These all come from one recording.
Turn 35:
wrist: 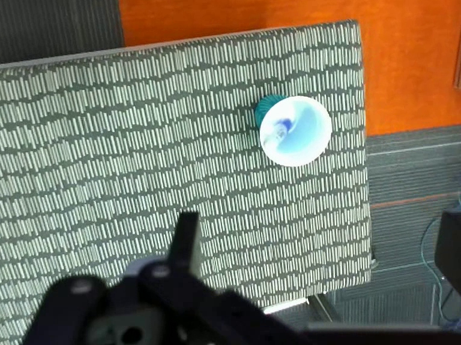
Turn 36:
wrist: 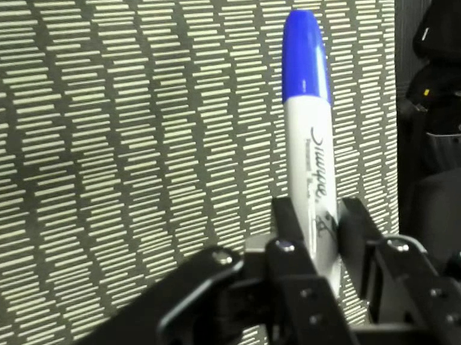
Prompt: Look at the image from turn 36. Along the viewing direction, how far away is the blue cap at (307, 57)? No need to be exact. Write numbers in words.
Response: One hundred ninety-two millimetres

